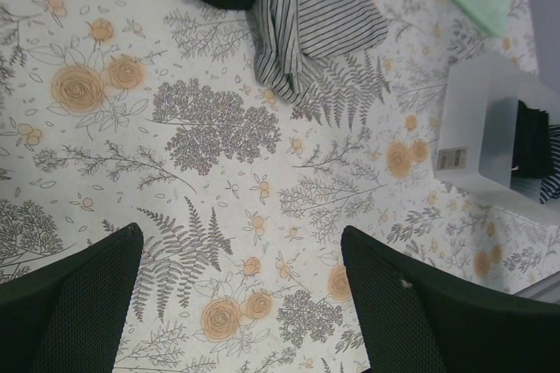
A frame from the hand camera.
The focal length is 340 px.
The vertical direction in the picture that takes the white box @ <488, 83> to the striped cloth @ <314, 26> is up.
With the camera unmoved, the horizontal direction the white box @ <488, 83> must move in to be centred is left.
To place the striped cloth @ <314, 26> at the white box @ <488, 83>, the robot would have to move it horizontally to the right in the image.
